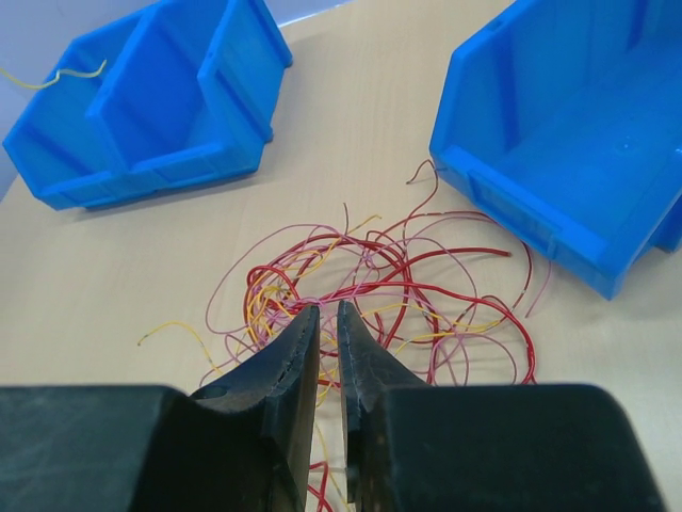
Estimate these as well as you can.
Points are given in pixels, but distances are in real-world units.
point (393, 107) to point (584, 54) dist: 17.4 cm
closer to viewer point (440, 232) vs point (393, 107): point (440, 232)
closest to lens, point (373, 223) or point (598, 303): point (598, 303)
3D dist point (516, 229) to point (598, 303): 6.8 cm
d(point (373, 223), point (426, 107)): 13.9 cm
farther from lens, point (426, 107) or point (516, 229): point (426, 107)
